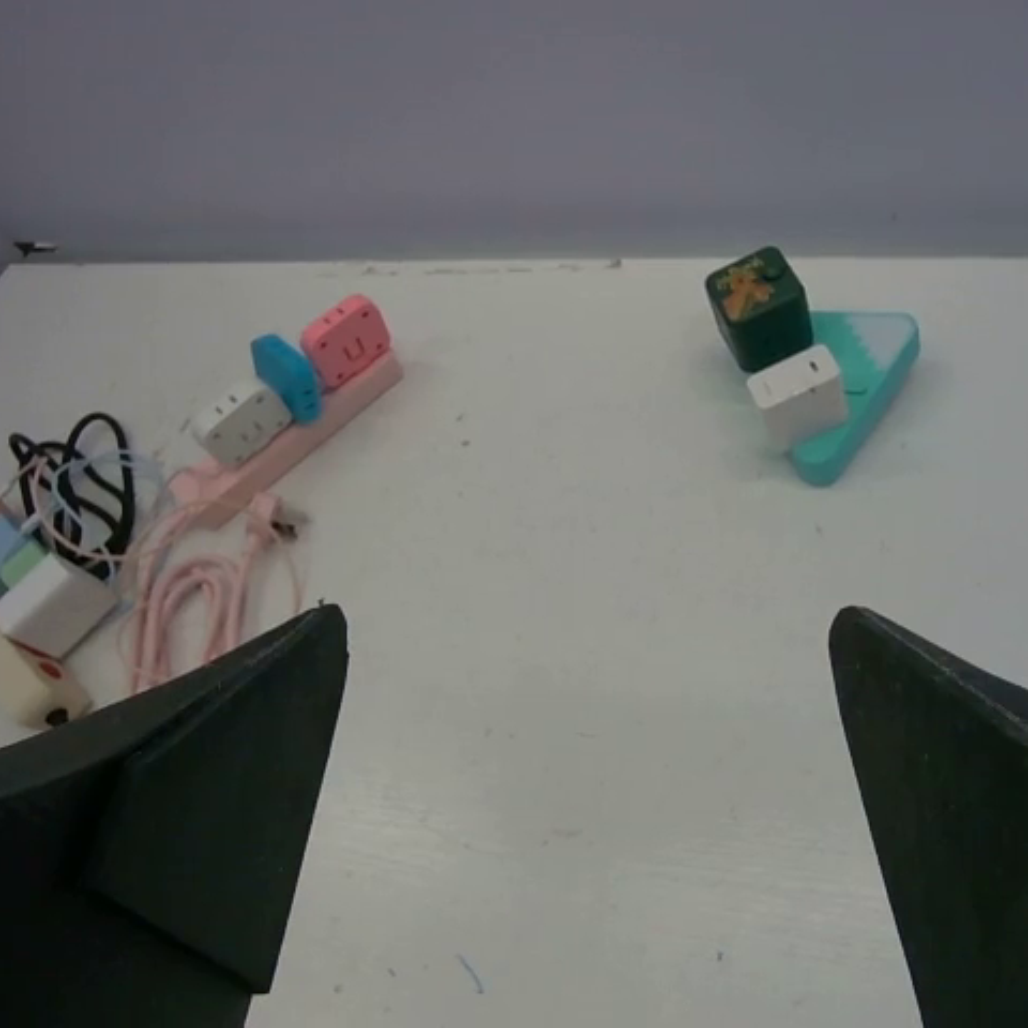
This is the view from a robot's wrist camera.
If the gripper fingers can only open to 100 mm, is the white adapter located at (795, 392) too wide to fit between them?
No.
Hey, the place where the white adapter located at (795, 392) is: how would the teal socket block located at (868, 365) have to move to get there, in the camera's left/right, up/down and forward/back? Answer in millimetres.
64 left, 28 down, 55 back
